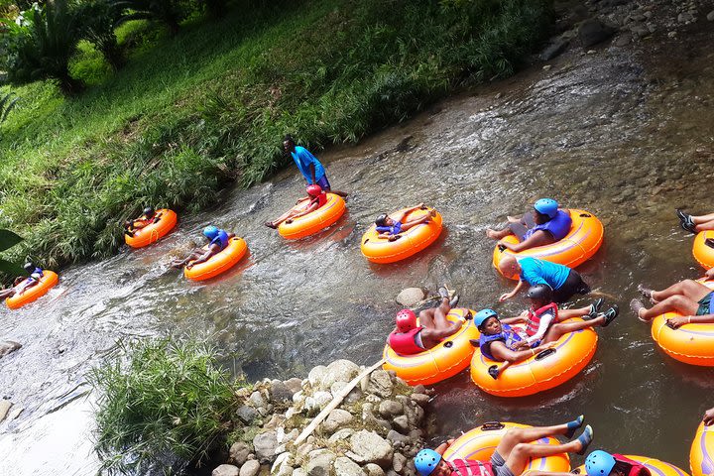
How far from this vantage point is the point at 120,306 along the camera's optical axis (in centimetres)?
1077

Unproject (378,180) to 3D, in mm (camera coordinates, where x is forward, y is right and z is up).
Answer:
(11484, 413, 1105)

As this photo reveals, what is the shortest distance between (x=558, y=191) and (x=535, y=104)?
3599 millimetres

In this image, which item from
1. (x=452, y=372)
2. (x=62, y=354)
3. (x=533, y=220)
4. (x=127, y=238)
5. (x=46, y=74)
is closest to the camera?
(x=452, y=372)

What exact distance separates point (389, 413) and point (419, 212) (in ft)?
12.5

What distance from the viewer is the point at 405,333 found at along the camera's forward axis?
20.7 ft

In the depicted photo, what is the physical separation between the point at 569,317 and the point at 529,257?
3.09ft

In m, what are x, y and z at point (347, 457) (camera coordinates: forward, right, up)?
(5.07, -0.08, -1.88)

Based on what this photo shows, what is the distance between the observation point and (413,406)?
5.82m

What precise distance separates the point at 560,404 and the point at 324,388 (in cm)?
227

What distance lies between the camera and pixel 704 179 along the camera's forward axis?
7.52 m

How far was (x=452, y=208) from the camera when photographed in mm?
9367

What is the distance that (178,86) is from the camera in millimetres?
17828

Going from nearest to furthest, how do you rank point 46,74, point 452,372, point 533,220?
point 452,372
point 533,220
point 46,74

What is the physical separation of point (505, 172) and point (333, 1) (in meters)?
11.2

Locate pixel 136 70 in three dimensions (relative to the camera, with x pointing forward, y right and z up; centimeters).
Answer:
(2019, -752, 569)

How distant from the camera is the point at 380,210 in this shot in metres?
10.3

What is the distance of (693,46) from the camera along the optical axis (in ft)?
36.6

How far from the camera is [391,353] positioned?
6441 mm

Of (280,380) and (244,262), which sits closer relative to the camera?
(280,380)

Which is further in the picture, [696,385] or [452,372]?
[452,372]

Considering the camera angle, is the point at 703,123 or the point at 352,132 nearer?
the point at 703,123

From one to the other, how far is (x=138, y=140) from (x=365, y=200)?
8240 millimetres
